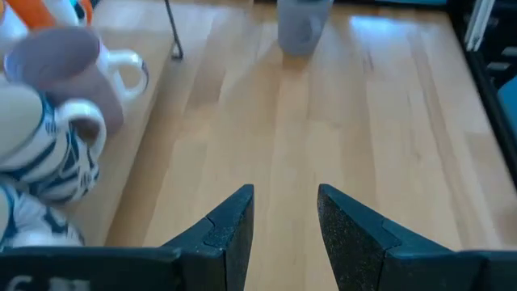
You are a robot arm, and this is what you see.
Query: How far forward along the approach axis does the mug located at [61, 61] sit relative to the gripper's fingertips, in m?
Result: 0.201 meters
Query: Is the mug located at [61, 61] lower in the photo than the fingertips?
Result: no
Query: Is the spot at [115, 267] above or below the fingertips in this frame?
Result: below
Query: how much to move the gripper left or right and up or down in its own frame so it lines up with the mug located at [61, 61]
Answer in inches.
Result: left by 9.0 inches and up by 1.9 inches
